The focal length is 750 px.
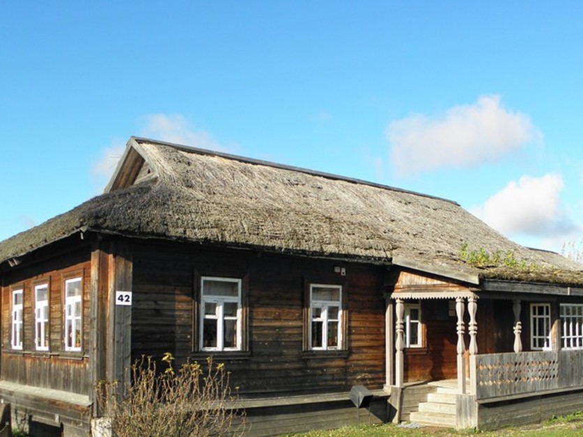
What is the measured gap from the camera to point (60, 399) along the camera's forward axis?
13.4m

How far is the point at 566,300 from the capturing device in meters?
18.5

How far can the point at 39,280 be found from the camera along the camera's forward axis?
51.5 ft

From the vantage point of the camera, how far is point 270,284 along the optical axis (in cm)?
1449

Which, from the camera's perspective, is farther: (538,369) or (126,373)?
(538,369)

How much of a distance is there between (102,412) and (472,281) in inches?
288

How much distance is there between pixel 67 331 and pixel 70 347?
0.32m

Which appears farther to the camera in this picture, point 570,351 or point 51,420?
point 570,351

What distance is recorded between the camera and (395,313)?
54.3ft

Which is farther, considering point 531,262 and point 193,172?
point 531,262

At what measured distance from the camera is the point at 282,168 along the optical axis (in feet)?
64.6

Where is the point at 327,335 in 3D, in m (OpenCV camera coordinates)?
(0.74, 2.42, 15.45)

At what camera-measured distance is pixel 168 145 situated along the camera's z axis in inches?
681

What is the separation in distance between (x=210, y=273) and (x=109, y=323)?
7.06ft

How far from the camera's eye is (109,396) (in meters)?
11.9

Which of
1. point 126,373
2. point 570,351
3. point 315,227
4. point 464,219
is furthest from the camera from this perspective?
point 464,219

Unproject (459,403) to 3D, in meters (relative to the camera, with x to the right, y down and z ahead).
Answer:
(3.41, 3.77, 15.03)

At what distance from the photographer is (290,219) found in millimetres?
15143

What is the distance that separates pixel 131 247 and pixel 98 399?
252 cm

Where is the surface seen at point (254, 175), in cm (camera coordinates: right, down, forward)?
(-88, -104, 1790)

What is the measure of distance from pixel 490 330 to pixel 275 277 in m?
6.75

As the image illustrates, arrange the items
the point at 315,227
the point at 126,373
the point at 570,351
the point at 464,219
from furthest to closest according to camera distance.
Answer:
1. the point at 464,219
2. the point at 570,351
3. the point at 315,227
4. the point at 126,373

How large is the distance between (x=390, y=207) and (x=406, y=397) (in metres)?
6.13
